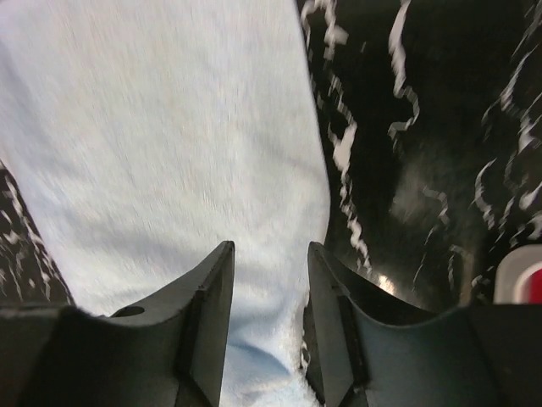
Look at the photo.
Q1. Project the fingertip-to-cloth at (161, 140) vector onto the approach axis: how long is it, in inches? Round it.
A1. 5 inches

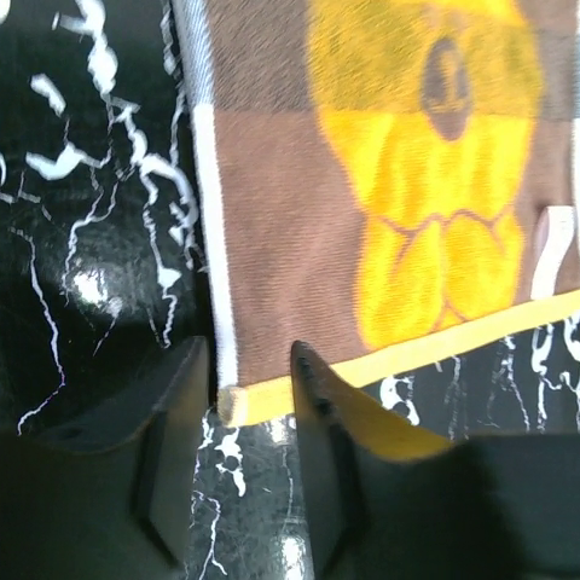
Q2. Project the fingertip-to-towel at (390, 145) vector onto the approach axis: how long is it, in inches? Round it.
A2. 4 inches

